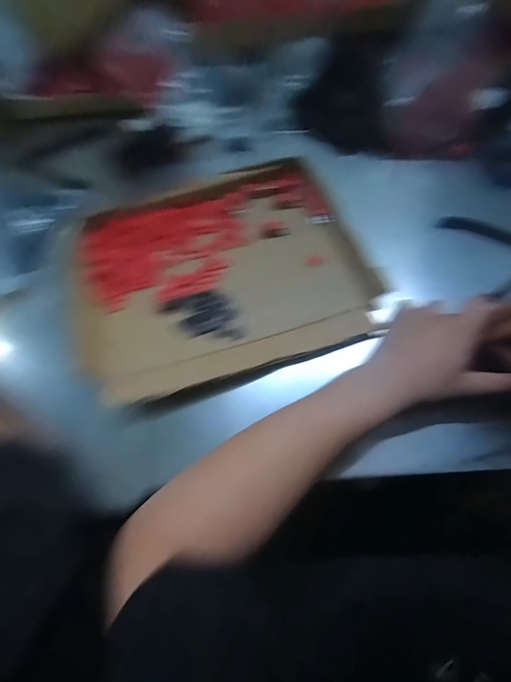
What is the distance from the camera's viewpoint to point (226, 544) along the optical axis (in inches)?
9.65

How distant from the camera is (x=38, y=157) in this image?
506mm

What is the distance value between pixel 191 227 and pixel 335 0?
43.6 cm

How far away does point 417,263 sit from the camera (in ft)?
1.728

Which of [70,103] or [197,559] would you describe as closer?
[197,559]

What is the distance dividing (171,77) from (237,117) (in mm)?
102

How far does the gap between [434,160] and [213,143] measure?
313 mm

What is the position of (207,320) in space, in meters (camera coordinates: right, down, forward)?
(-0.055, -0.024, 0.359)

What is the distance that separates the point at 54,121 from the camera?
0.511 m

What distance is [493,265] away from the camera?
0.480 meters

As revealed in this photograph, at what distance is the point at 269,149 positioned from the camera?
1.603 ft

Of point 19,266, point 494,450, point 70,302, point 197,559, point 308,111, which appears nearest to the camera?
point 197,559

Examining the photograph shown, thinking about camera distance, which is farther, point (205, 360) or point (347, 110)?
point (347, 110)

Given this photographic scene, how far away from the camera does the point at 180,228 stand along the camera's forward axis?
40.2 centimetres

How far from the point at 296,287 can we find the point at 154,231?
0.631ft

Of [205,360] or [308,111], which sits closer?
[205,360]

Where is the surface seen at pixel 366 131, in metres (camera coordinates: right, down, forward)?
(0.154, -0.290, 0.434)

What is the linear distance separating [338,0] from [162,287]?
521 millimetres

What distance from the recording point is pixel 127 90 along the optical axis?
1.538 feet

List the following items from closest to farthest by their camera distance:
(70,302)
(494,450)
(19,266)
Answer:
(494,450) → (70,302) → (19,266)

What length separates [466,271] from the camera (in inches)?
19.88

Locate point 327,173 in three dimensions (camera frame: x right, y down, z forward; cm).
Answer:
(10.6, -24.6, 46.2)

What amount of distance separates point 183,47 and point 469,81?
0.397 meters
